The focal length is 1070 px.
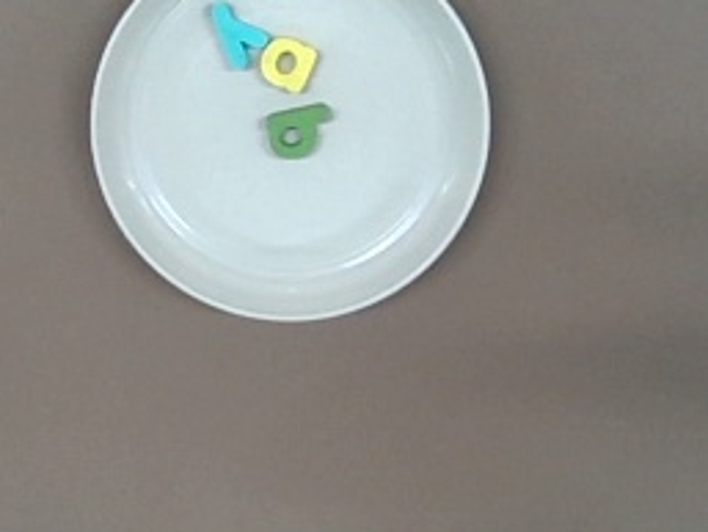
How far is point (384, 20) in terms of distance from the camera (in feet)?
1.743

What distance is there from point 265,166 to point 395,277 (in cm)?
8.8

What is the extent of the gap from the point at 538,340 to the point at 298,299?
0.440ft

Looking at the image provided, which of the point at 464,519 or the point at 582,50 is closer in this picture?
the point at 582,50

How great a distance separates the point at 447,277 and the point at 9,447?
27.3 centimetres

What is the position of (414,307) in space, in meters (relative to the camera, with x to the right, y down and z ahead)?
(0.032, 0.022, 0.587)

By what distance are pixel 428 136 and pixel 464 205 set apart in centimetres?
3.9

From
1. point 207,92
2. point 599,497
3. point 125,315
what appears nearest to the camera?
point 207,92

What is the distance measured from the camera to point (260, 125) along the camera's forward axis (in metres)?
0.549

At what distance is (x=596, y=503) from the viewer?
628 mm

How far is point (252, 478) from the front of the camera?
0.619m

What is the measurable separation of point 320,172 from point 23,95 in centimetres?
16.1

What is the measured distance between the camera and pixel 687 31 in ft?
1.788

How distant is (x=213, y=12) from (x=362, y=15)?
2.90 inches

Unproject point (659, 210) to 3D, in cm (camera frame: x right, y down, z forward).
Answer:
(15.7, -2.9, 57.4)

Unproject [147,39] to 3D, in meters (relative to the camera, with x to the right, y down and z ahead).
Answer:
(-0.104, -0.113, 0.525)

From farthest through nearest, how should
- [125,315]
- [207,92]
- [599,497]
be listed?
[599,497]
[125,315]
[207,92]

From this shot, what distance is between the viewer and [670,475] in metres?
0.623

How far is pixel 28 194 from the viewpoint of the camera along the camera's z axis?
1.844 ft

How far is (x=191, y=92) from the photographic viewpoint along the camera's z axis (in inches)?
21.28

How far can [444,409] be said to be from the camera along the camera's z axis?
0.607m

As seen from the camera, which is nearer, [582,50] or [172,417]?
[582,50]
